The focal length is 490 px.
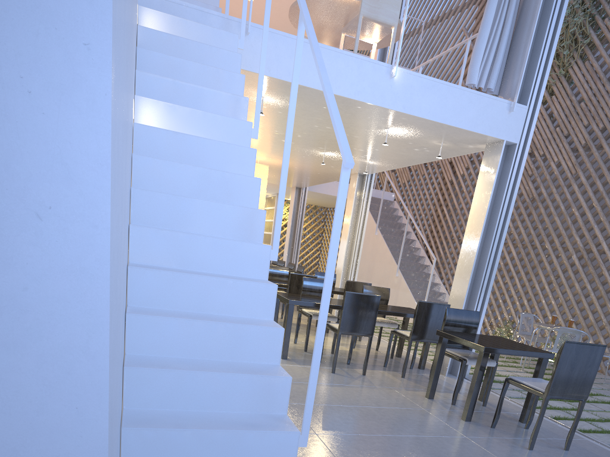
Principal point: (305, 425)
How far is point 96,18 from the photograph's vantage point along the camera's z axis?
38 cm

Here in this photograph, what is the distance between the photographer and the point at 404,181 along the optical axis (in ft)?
20.0

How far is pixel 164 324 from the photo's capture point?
1109 mm

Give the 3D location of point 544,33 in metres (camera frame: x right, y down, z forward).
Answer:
(1.14, -1.86, 2.33)

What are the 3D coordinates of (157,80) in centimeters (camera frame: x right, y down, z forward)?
(-47, -111, 158)

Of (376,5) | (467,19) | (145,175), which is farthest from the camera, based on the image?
(467,19)

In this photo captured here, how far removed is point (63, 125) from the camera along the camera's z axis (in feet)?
1.30

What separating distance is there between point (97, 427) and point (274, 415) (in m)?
0.66

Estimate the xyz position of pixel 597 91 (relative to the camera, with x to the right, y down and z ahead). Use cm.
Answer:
(230, -262, 385)

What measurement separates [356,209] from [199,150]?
3.07 meters

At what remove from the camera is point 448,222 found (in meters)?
5.40

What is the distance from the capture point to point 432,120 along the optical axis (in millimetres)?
2310

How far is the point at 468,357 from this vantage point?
2219 mm

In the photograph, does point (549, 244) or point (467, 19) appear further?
point (467, 19)

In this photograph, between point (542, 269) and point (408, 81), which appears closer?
point (408, 81)

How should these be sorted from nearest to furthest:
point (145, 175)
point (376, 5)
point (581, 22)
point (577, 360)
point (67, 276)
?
point (67, 276) < point (145, 175) < point (577, 360) < point (376, 5) < point (581, 22)

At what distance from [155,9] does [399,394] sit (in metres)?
1.81

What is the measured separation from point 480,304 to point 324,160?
1.88 meters

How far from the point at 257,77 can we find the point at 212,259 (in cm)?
130

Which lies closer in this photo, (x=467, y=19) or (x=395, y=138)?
(x=395, y=138)

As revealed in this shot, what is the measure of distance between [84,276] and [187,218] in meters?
1.01

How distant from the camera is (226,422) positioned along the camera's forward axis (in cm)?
105

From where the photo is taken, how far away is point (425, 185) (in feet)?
18.9
